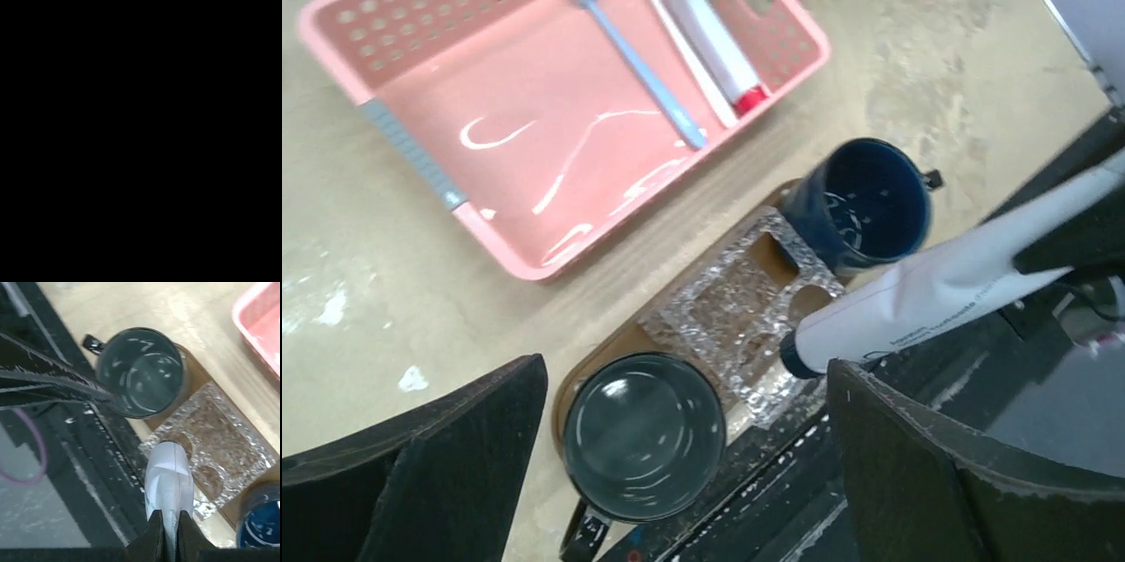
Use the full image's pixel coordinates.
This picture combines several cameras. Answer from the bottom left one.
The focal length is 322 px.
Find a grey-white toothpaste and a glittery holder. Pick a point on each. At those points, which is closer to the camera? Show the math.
Grey-white toothpaste: pixel (168, 479), depth ≈ 16.8 cm
Glittery holder: pixel (213, 442), depth ≈ 31.3 cm
Comparison: 16.8 < 31.3
Answer: grey-white toothpaste
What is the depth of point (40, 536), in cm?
46.7
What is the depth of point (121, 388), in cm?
37.7
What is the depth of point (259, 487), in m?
0.361
